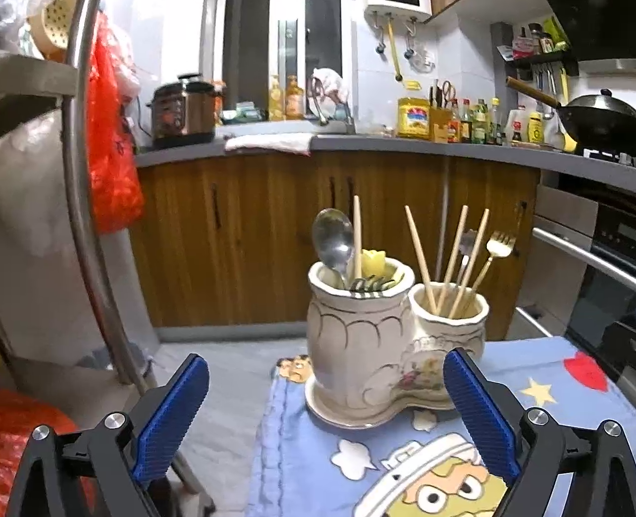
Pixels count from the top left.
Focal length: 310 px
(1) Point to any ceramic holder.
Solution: (377, 341)
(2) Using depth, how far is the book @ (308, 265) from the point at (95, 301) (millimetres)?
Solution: I can't spot any book.
